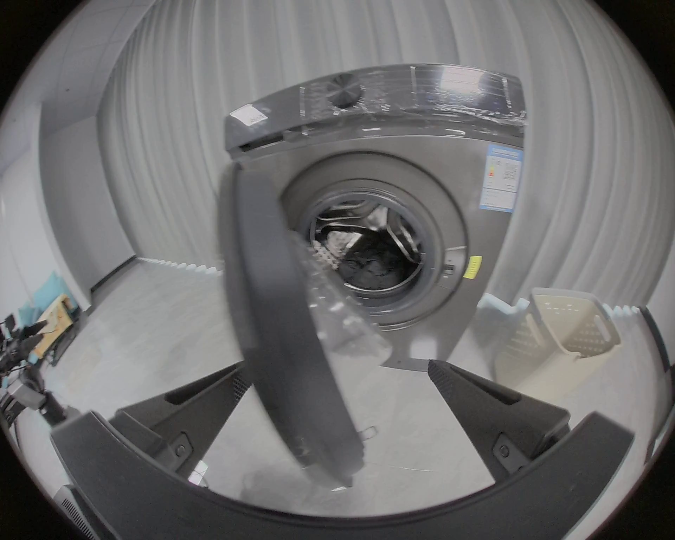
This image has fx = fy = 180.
1. When you look at this picture and think about how far things are from the camera, which would you say is nearer, the spot at <394, 237> or the spot at <434, 343>?
spot at <434, 343>
2. What is the distance between the drum at <372, 264> and the spot at <394, 237>, measured point to point (millimeters)?
135
3. The drum at <372, 264> further away than the spot at <207, 294>? Answer yes or no.
No.
4. What distance separates the spot at <480, 222> from the camera (millimeters)?
270
5. Estimate the distance between the camera and the spot at <199, 261>. (in millimeters)
1410
6. Where along the depth axis is the spot at <182, 297>, counting from the camera (millimeters)?
1163
7. the depth at the spot at <230, 132> (millimeters)?
307
